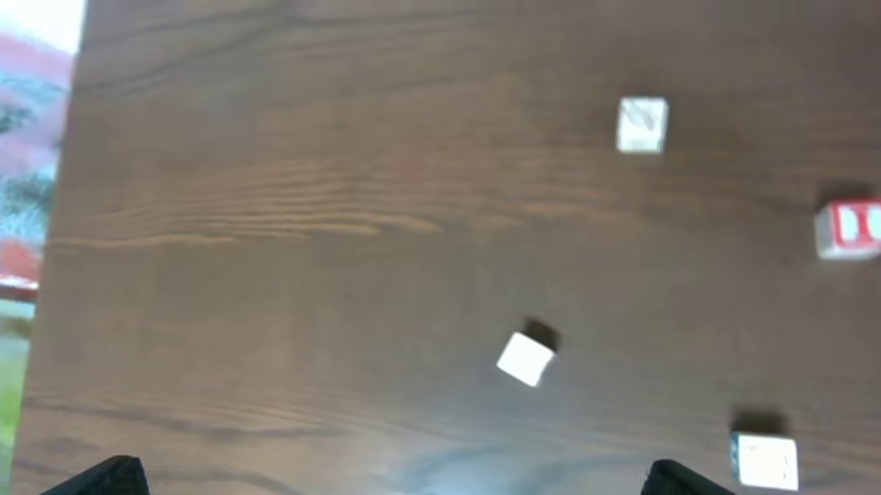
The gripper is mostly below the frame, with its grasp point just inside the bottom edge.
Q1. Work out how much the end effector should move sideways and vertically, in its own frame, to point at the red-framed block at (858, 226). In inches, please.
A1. 11.9 inches right, then 1.4 inches down.

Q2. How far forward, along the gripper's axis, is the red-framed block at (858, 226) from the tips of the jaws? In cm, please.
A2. 25.5 centimeters.

